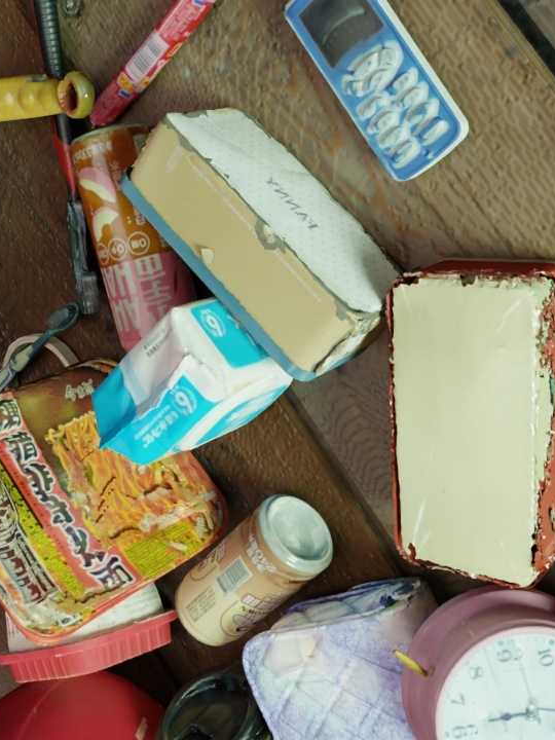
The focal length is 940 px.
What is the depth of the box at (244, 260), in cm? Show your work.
Edge pixels: (160, 122), (367, 346)
Physical span ≈ 17.7 cm
Span in the image = sqrt((367 - 160)^2 + (346 - 122)^2) = 305 px
Depth = focal length * physical span / span in the image = 940 * 17.7 / 305 = 54.6 cm
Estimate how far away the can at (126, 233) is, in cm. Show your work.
Edge pixels: (94, 129), (151, 328)
Physical span ≈ 13.7 cm
Span in the image = sqrt((151 - 94)^2 + (328 - 129)^2) = 207 px
Depth = focal length * physical span / span in the image = 940 * 13.7 / 207 = 62.2 cm
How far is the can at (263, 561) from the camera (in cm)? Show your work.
Edge pixels: (189, 633), (317, 511)
Physical span ≈ 12.0 cm
Span in the image = sqrt((317 - 189)^2 + (633 - 511)^2) = 177 px
Depth = focal length * physical span / span in the image = 940 * 12.0 / 177 = 63.7 cm
